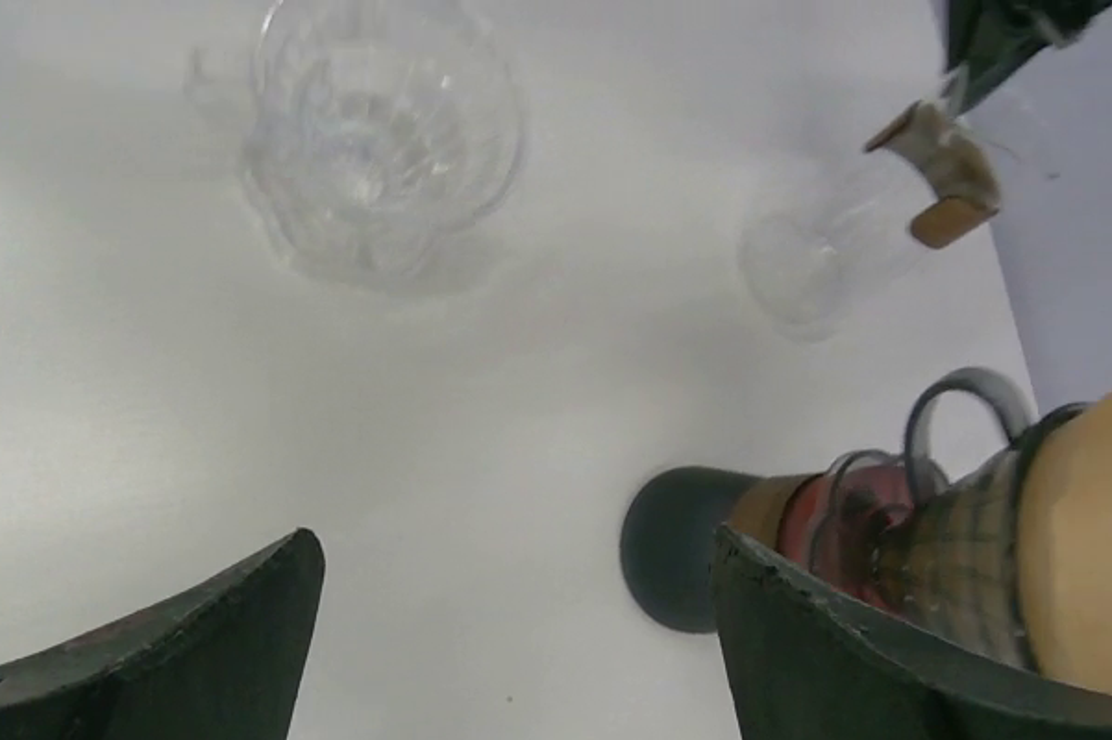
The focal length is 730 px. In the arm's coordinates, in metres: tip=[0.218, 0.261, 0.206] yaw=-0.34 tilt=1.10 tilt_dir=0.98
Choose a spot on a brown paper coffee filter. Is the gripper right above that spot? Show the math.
Brown paper coffee filter: pixel (1072, 541)
Going straight down, the gripper lands at: (323, 560)
Gap right in the image ~ 0.140 m
Gap up in the image ~ 0.004 m
Image right, in the arm's axes = (cos(yaw), sin(yaw)) = (cos(-0.34), sin(-0.34)) = (0.943, -0.333)
Image up, in the arm's axes = (-sin(yaw), cos(yaw)) = (0.333, 0.943)
Move = gap right * image right + gap up * image up = 0.140 * (0.943, -0.333) + 0.004 * (0.333, 0.943) = (0.133, -0.043) m
Target = tip + move = (0.218, 0.261) + (0.133, -0.043) = (0.351, 0.218) m
Distance to move = sqrt(0.133**2 + (-0.043)**2) = 0.140 m
Lined up (within 0.02 m)? 0.140 >= 0.02, so no
